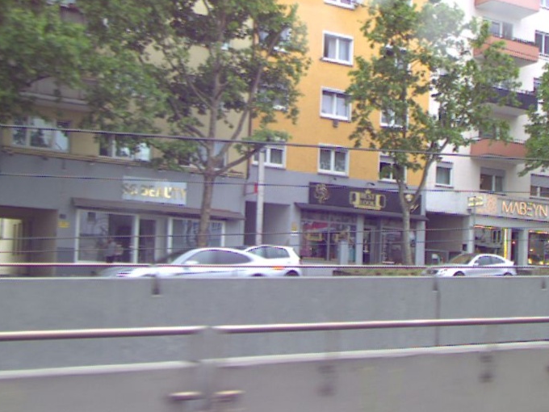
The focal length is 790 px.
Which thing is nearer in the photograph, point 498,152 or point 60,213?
point 60,213

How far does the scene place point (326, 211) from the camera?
131 feet

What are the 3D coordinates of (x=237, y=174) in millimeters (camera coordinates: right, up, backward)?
(-1760, 1383, -37660)

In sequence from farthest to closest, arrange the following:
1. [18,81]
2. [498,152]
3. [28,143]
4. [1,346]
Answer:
1. [498,152]
2. [28,143]
3. [18,81]
4. [1,346]

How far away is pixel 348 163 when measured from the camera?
4084 centimetres

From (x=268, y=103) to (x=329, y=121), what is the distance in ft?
27.3

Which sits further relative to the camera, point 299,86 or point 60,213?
point 299,86

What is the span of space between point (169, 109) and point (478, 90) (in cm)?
1495

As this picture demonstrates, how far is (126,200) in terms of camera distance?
3428cm

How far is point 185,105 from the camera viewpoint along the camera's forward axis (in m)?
33.2

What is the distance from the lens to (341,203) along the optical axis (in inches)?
1564

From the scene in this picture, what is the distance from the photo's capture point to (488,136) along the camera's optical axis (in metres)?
43.8

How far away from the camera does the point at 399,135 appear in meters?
34.9

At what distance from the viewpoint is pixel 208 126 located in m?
30.8

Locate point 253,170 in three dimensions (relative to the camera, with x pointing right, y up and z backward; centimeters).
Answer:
(-102, 161, -3810)

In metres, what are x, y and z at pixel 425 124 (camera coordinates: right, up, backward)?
(6.54, 3.36, -34.97)

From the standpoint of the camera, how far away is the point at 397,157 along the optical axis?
116 ft

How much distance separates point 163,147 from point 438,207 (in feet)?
71.5

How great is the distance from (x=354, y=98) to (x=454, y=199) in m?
11.8

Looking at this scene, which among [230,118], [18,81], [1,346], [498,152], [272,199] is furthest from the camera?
[498,152]

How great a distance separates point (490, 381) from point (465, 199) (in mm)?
38894

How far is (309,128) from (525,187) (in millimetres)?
15005

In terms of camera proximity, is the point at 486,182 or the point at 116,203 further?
the point at 486,182
